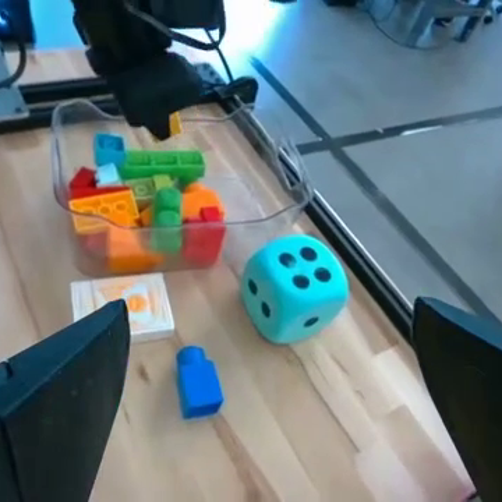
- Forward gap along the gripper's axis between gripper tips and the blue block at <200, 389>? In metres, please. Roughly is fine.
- 0.23 m.
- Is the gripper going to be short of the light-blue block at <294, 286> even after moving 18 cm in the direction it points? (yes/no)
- Yes.
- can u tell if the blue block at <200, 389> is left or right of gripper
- Left.
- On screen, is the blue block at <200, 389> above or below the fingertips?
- Below.
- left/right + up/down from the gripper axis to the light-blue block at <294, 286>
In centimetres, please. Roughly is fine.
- Right 4 cm; down 13 cm.
